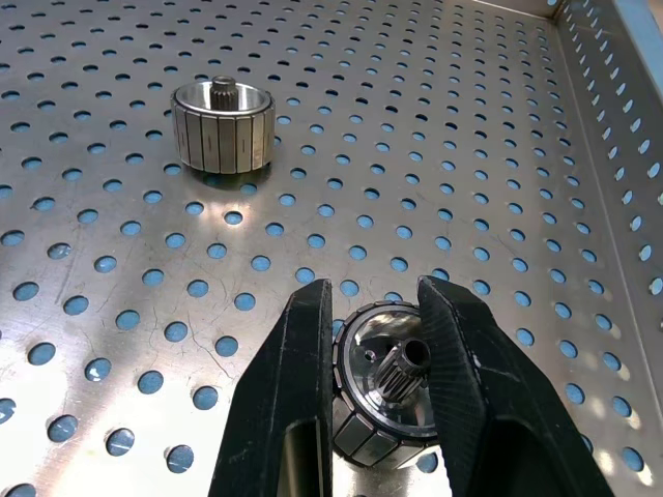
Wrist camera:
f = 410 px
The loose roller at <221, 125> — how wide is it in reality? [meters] It's about 0.037 meters across.
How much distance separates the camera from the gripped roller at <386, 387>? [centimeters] It's about 8.7 centimeters away.
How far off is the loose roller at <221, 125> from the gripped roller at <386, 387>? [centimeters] Straight line: 10.3 centimeters.
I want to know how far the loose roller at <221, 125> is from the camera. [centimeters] The loose roller at <221, 125> sits about 14.1 centimeters away.
